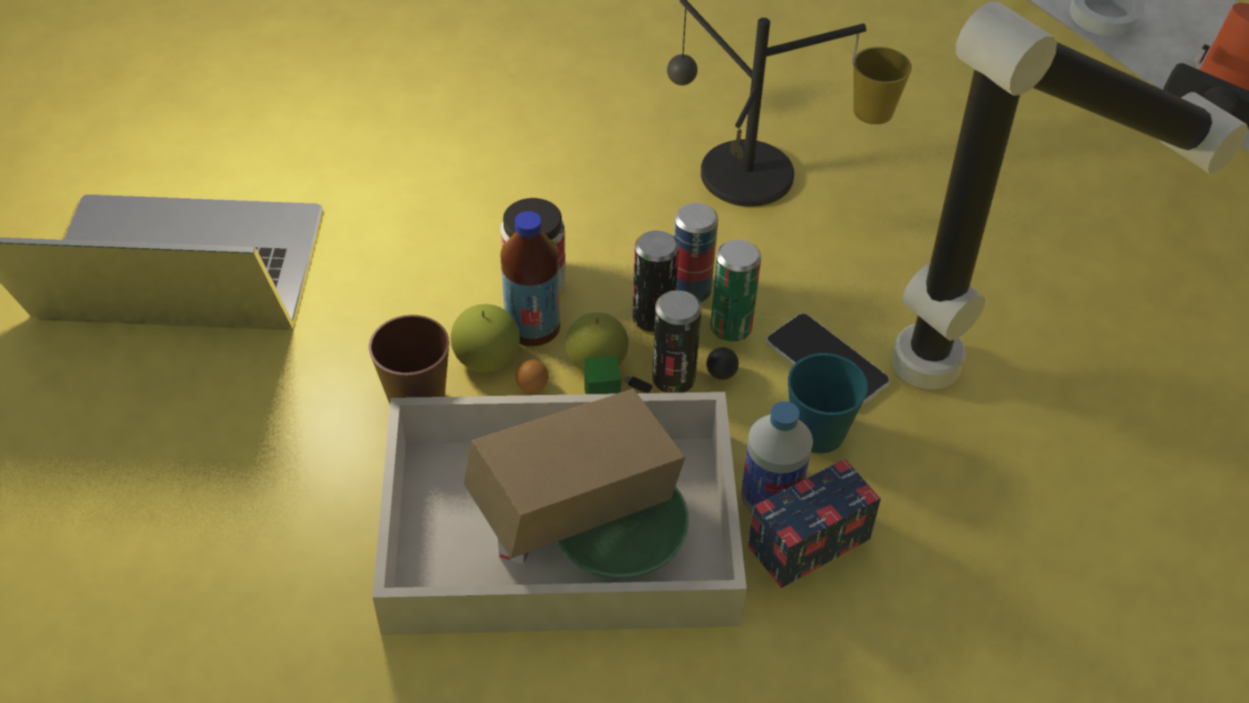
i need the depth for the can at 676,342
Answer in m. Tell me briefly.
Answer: Estimated at 1.63 m.
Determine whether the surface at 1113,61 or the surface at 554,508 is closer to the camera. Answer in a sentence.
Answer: The surface at 554,508 is nearer.
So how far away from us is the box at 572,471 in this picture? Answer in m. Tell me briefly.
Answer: Looks like 1.45 m.
